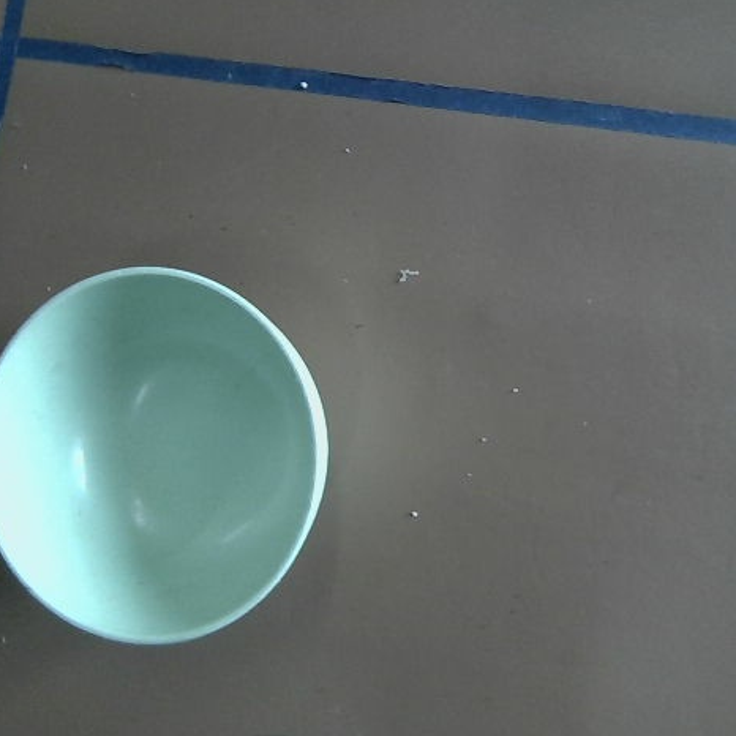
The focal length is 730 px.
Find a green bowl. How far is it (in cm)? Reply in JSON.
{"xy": [153, 433], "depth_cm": 31.4}
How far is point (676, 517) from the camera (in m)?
0.29
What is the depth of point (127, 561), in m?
0.30
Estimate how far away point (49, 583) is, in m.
0.27
